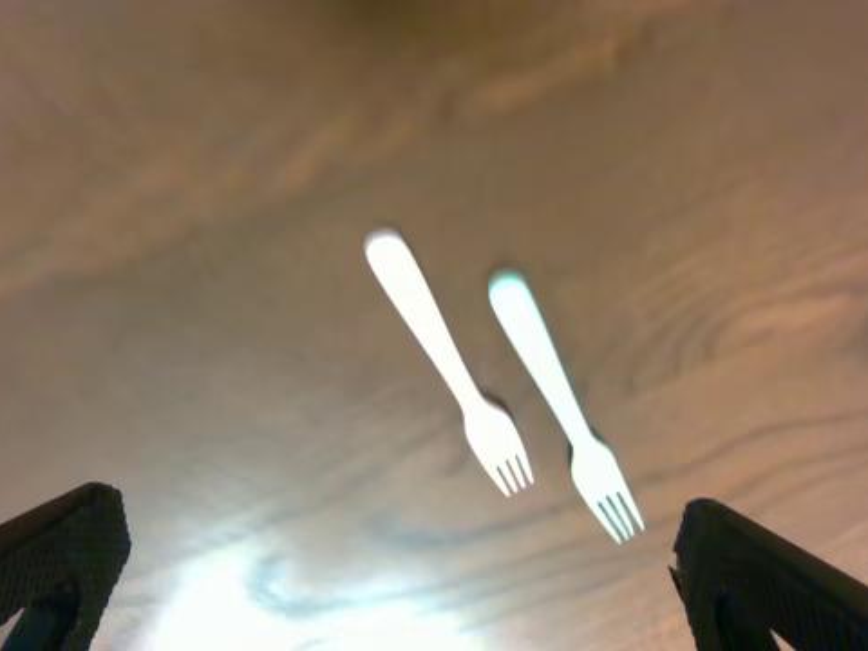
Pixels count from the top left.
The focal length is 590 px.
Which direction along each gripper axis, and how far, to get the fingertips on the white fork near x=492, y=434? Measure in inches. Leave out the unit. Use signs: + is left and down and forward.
-2.1, 4.9, 8.0
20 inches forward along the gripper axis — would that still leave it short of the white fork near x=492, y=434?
no
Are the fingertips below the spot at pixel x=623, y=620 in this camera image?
no
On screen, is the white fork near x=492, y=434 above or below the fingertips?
above
